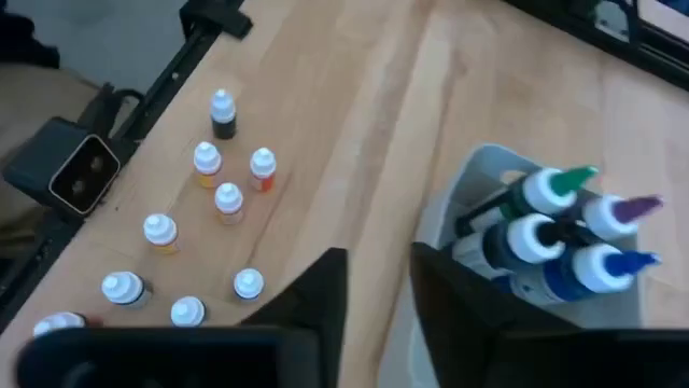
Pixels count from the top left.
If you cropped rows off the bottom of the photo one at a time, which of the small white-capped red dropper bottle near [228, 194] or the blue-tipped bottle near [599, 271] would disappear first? The blue-tipped bottle
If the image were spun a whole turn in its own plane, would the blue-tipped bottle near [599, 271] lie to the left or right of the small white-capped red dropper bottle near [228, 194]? Right
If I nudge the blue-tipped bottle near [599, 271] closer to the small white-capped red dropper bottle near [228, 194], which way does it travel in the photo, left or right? Left
